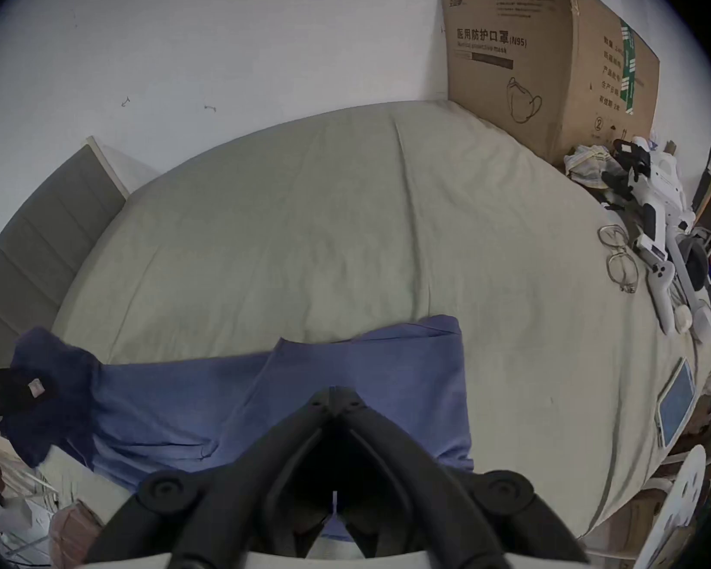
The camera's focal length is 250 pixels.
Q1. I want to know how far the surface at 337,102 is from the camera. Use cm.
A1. 76.0 centimeters

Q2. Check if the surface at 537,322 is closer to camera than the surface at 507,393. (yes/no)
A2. no

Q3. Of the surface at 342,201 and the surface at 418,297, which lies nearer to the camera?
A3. the surface at 418,297

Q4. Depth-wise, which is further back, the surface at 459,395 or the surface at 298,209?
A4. the surface at 298,209

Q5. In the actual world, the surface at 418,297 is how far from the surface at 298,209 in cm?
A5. 24.4 centimeters

